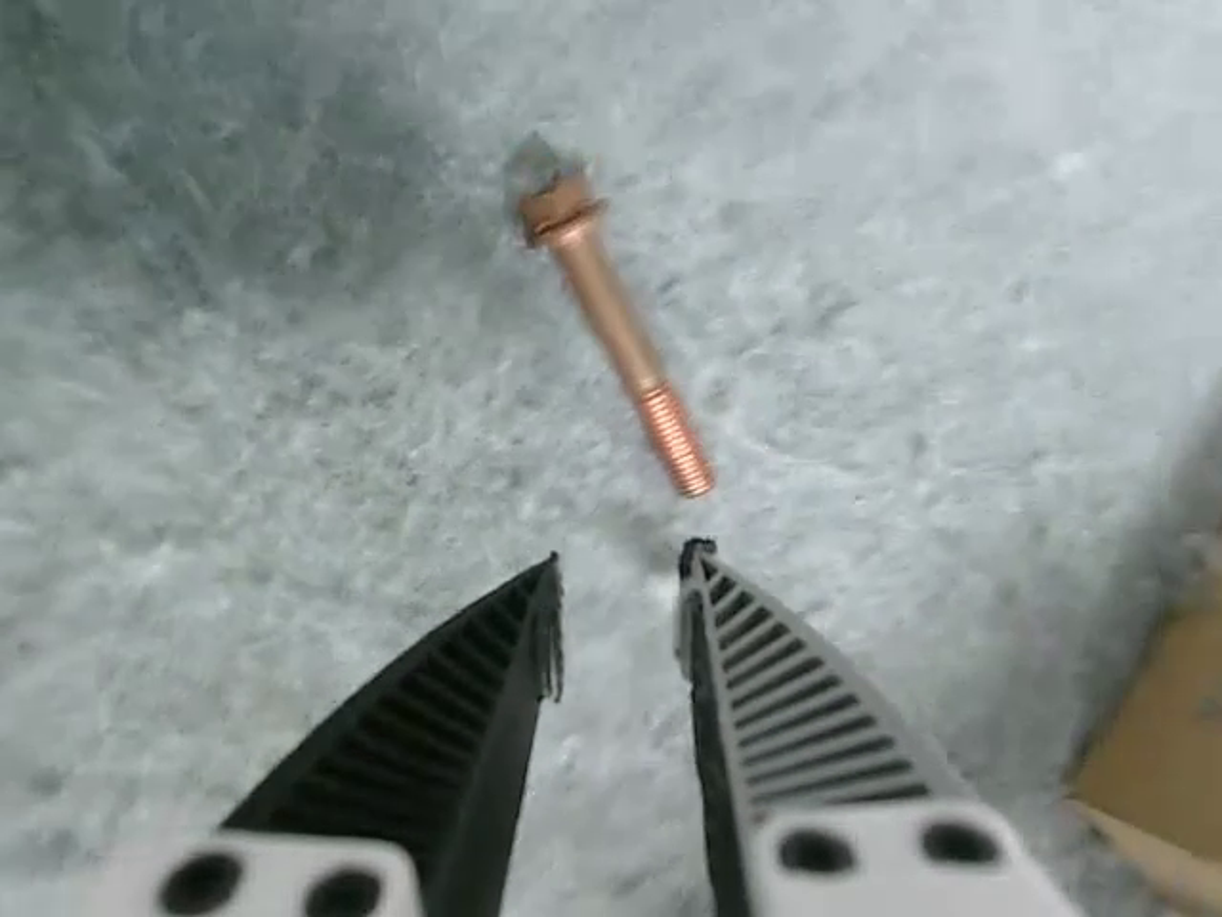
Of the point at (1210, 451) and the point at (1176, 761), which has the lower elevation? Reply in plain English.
It's the point at (1210, 451).
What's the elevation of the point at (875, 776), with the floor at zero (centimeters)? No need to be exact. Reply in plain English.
Its height is 11 centimetres.
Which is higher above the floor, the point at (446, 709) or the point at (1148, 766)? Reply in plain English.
The point at (446, 709) is higher.
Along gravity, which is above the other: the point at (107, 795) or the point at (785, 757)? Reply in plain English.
It's the point at (785, 757).
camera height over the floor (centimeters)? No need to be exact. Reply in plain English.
It's 18 centimetres up.
